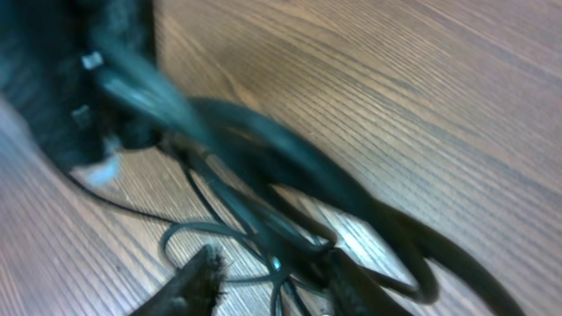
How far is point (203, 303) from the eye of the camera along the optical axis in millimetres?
71

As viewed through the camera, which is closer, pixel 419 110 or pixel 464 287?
pixel 464 287

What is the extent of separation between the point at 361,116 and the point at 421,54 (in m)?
0.097

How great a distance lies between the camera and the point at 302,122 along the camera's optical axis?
11.14 inches

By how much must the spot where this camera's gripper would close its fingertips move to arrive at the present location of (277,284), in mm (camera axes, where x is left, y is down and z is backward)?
(0, 70, -137)

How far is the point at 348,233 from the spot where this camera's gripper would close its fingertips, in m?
0.159

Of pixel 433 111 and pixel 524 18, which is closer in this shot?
pixel 433 111

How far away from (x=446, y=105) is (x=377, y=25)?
11.9cm

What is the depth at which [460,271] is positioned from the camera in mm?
219

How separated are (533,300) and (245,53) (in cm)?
33.7

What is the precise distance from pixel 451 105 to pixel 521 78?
0.239ft

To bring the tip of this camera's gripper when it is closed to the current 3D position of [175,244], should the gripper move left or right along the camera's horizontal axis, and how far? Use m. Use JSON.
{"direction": "left", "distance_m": 0.093}

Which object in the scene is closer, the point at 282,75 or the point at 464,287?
the point at 464,287

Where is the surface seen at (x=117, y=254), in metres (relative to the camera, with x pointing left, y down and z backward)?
(0.147, 0.090, -0.258)

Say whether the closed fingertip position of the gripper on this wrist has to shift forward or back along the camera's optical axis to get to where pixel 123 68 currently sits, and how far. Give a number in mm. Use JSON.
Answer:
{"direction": "back", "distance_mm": 52}

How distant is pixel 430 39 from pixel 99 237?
38.7 centimetres

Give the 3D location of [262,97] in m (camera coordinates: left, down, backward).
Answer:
(0.016, -0.062, -0.299)

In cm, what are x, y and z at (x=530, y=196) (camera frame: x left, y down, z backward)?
(-20.7, 3.3, -23.2)

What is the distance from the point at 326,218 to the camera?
24.6cm

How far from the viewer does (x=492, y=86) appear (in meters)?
0.272

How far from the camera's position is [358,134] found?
0.888ft

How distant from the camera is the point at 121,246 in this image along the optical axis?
26.1cm

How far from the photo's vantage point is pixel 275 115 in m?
0.290

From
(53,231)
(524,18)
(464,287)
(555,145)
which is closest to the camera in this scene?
(464,287)

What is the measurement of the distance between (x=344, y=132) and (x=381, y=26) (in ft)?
0.450

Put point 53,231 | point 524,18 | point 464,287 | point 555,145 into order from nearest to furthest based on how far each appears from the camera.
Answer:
point 464,287, point 555,145, point 53,231, point 524,18

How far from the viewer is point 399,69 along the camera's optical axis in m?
0.291
